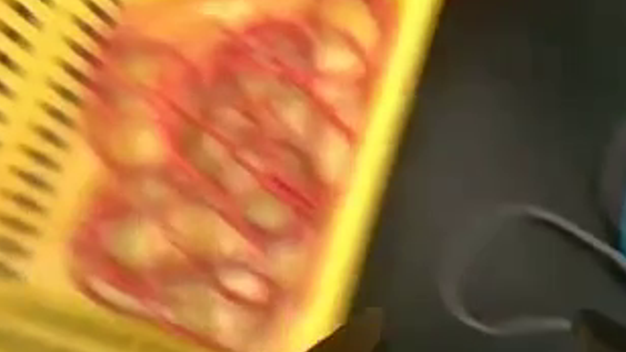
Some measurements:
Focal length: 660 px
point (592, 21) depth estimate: 8.4 inches
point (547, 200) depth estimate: 8.0 inches
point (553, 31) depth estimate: 8.5 inches
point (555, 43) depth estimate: 8.4 inches
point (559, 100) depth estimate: 8.3 inches
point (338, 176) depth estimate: 8.2 inches
